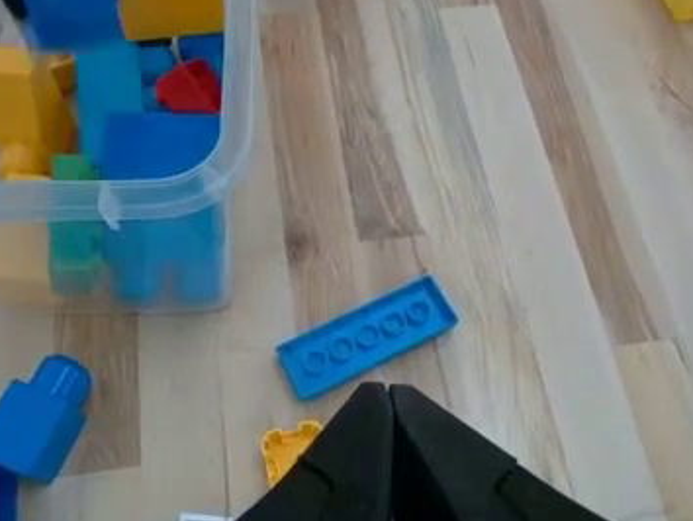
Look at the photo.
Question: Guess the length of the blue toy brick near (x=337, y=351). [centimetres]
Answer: Approximately 9.7 cm

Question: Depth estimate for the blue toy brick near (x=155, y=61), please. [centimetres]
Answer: Approximately 38.6 cm

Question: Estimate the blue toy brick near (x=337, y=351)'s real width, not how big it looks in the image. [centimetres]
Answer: Approximately 3.1 cm

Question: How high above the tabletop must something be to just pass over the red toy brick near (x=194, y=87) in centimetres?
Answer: Approximately 6.9 cm

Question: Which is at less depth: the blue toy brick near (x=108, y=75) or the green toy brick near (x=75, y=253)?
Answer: The green toy brick

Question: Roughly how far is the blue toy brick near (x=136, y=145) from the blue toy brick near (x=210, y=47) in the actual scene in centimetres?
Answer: Approximately 10.7 cm

